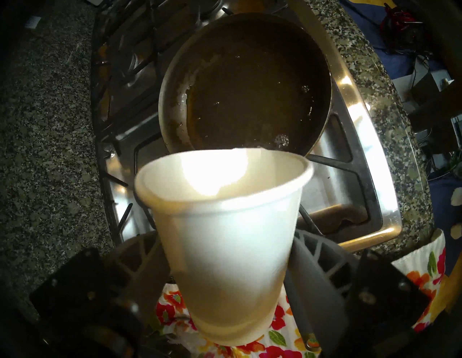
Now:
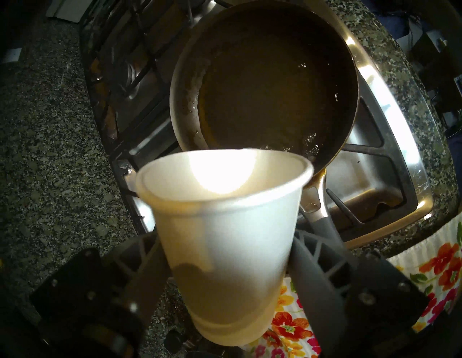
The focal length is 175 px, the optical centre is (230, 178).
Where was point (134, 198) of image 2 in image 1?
[111, 182]
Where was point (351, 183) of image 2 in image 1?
[319, 196]
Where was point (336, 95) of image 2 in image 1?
[311, 108]
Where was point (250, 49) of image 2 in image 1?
[243, 57]
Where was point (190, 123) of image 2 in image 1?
[176, 115]
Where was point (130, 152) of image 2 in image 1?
[117, 137]
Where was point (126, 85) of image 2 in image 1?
[127, 73]
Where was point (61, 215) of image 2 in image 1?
[37, 184]
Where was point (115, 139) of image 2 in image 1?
[105, 121]
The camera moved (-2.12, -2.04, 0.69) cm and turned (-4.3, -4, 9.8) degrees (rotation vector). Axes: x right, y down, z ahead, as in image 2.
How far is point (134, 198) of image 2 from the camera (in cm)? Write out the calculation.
In image 1: (111, 182)
Lens distortion: too large to triangulate
Depth ~ 37.5 cm
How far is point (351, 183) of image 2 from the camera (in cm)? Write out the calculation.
In image 1: (319, 196)
Lens distortion: too large to triangulate
Depth ~ 21.7 cm
